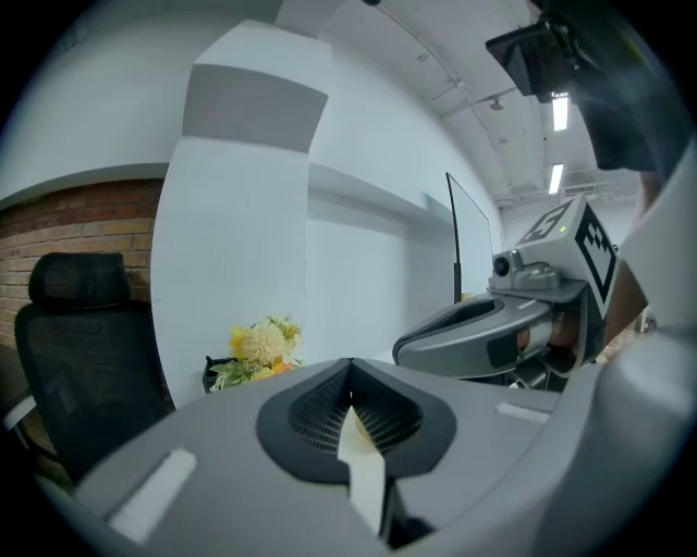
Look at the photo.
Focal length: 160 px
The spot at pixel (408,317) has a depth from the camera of 1.031 m.
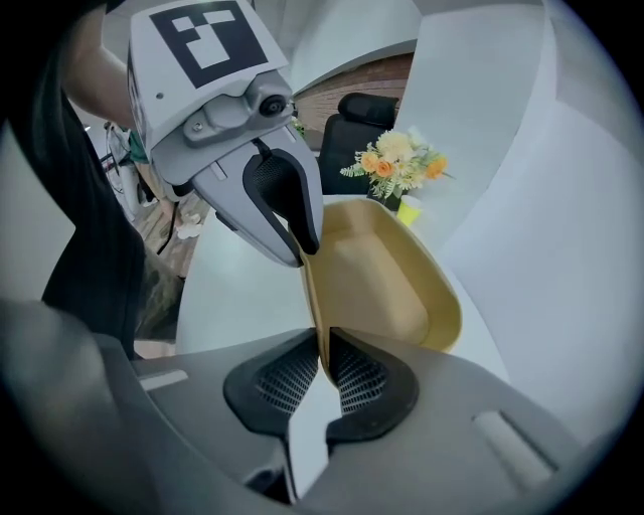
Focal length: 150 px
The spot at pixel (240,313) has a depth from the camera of 0.213 m.
